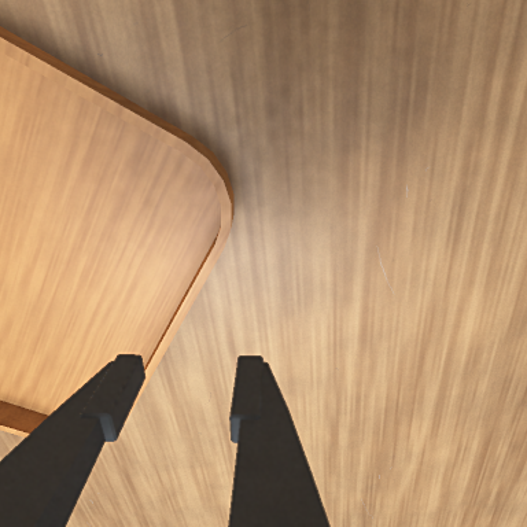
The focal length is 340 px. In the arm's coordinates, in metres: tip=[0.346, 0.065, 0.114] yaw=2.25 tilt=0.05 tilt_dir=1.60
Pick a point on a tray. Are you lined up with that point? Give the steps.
Tray: at (45, 224)
Going straight down, the gripper lands at: (216, 259)
Offset right in the image ~ -0.071 m
Offset up in the image ~ 0.019 m
Image right, in the arm's axes = (cos(yaw), sin(yaw)) = (cos(2.25), sin(2.25)) = (-0.628, 0.778)
Image up, in the arm's axes = (-sin(yaw), cos(yaw)) = (-0.778, -0.628)
Move = offset right * image right + offset up * image up = -0.071 * (-0.628, 0.778) + 0.019 * (-0.778, -0.628) = (0.030, -0.067) m
New position = tip + move = (0.346, 0.065) + (0.030, -0.067) = (0.376, -0.002) m
Distance to move = sqrt(0.030**2 + (-0.067)**2) = 0.073 m
Lined up (within 0.02 m)? 0.073 >= 0.02, so no
